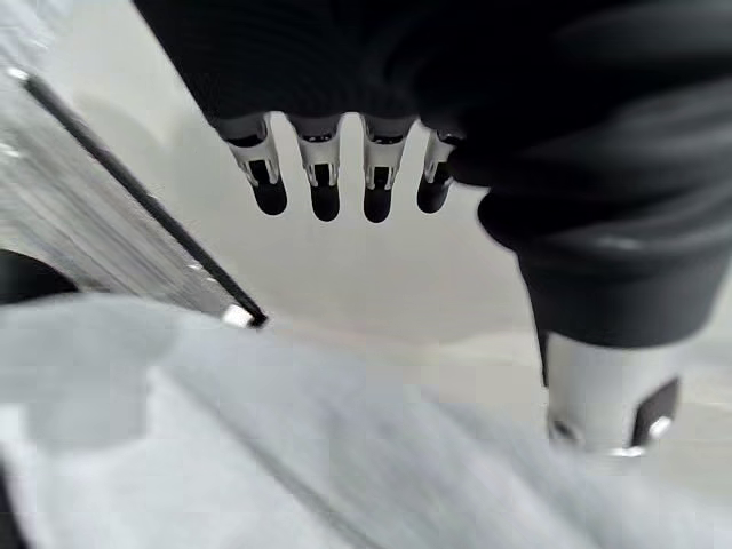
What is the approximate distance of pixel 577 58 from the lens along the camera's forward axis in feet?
0.130

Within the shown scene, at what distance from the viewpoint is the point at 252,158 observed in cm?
14.6

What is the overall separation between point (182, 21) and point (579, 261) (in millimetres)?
77

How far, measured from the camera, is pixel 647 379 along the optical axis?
6.8 cm

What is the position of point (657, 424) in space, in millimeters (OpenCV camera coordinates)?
(59, 27, 75)

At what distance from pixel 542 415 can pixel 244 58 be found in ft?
1.409

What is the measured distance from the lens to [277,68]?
6.5 cm

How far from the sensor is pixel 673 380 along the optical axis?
7.2cm

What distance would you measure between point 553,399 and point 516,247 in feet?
0.138

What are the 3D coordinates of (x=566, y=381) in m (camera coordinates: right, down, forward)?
(0.041, 0.018, 0.076)

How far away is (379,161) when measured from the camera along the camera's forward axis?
14.7 centimetres

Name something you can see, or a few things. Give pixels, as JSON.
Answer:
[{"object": "cloth", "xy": [286, 446]}]

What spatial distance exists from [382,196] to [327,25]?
0.123 meters

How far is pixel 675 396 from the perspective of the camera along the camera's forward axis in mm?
75

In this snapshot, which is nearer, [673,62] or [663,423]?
[673,62]

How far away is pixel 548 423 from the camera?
89 mm

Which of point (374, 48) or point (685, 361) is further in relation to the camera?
point (685, 361)

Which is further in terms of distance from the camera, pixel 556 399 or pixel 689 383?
pixel 689 383
